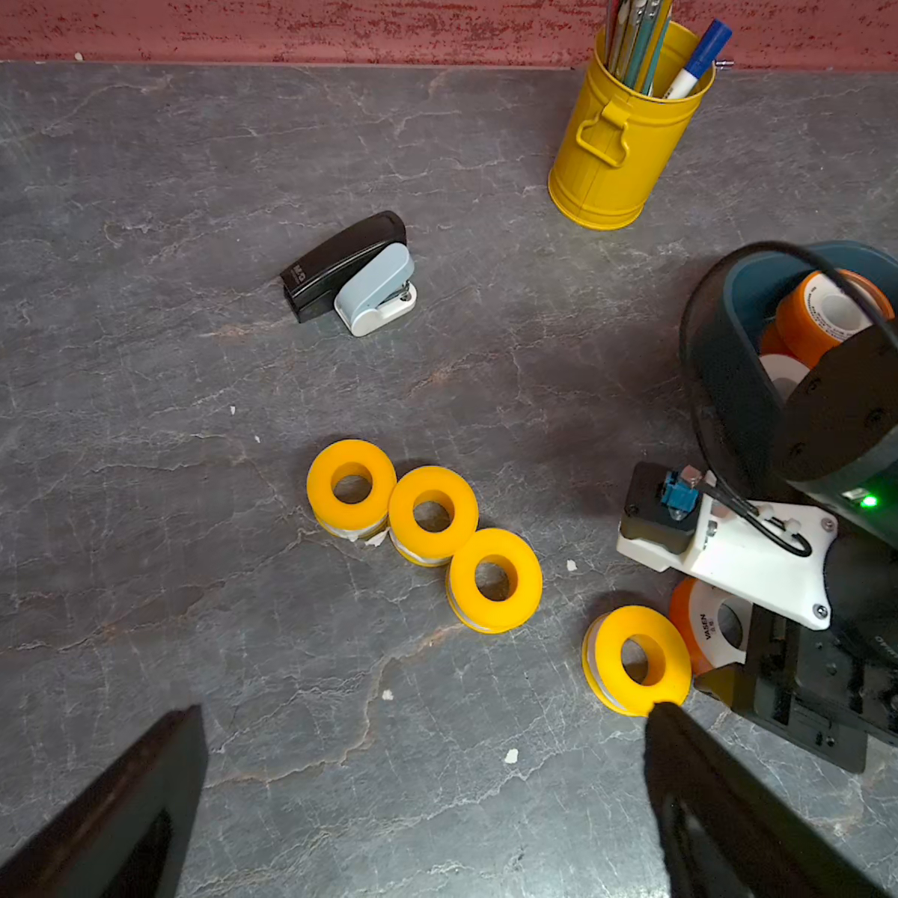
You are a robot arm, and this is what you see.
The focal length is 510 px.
Question: Which is more close to camera, the yellow roll at x=494, y=547 or the yellow pen bucket at x=623, y=132? Format: JSON
Answer: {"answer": "yellow roll"}

Question: How wide is the yellow roll at x=494, y=547, for grasping purposes in cm? Format: JSON
Answer: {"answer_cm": 6}

Question: Does the stapler at x=319, y=275 have a width larger than 5.4 cm? Format: JSON
Answer: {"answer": true}

